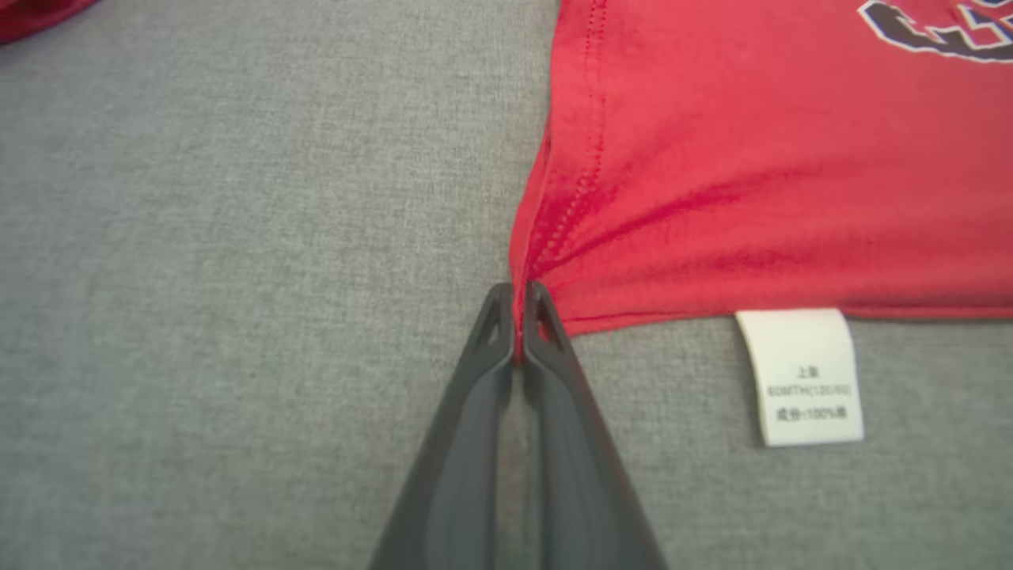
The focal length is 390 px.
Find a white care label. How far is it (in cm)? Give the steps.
Position in the image: (800, 376)
Edges: (791, 310), (809, 445)
Apparent size = √((809 − 791)² + (445 − 310)²) = 136 px
Real size ≈ 3.3 cm
Depth = focal length × real size ÷ apparent size = 390 × 3.3 ÷ 136 = 9.5 cm
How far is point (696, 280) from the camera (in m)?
0.105
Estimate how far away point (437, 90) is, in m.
0.130
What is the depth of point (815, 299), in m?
0.103
